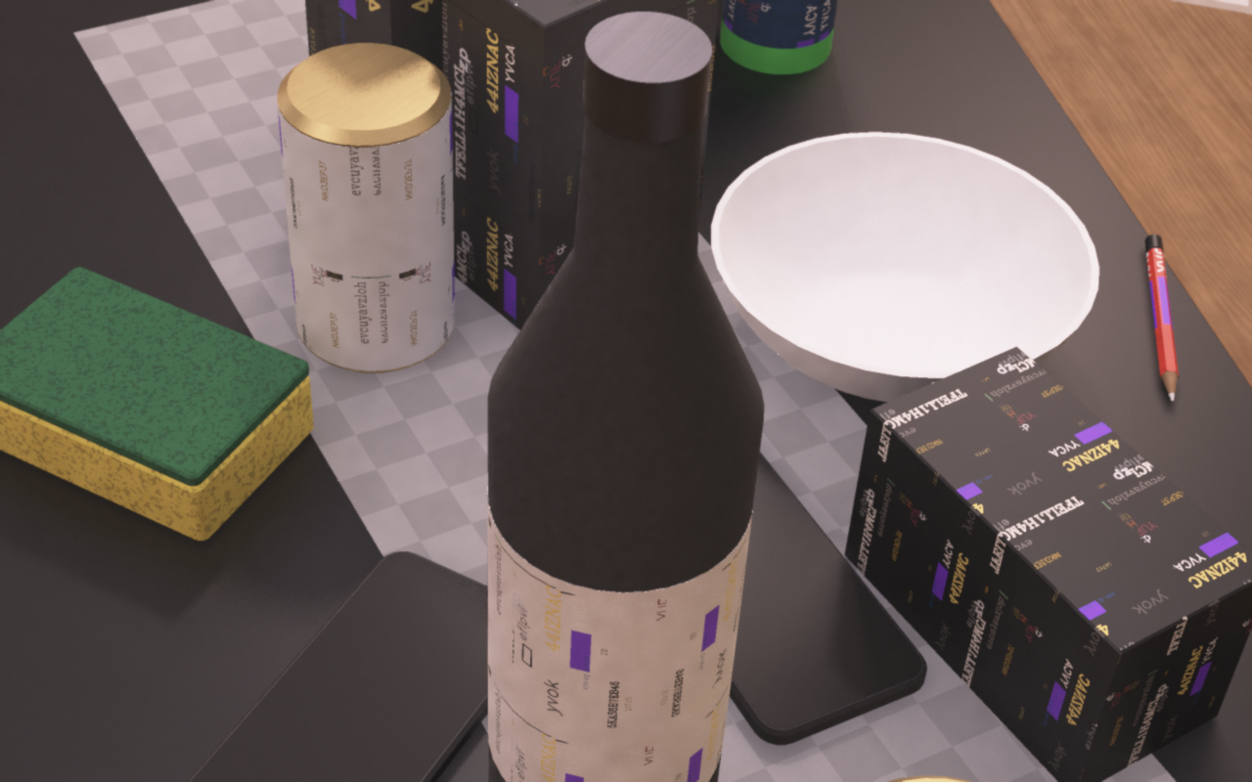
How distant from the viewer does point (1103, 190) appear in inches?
37.33

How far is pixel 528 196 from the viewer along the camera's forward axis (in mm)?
803

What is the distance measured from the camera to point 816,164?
0.89 metres

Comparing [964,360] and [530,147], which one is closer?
[530,147]

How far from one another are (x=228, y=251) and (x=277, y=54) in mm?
154

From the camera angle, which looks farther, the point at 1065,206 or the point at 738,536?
the point at 1065,206

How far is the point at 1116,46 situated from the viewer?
7.409 ft

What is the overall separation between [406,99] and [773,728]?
27.1cm

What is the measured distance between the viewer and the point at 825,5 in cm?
98.8

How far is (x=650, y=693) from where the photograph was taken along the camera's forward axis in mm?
585

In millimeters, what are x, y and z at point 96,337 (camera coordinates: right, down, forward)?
(-206, -21, 788)

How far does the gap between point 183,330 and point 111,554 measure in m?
0.10

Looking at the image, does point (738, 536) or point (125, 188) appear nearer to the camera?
point (738, 536)

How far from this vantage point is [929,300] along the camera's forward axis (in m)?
0.88

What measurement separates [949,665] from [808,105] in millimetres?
351

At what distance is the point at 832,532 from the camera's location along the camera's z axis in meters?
0.78

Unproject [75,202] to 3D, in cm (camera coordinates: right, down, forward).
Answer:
(-24.6, -8.4, 90.6)
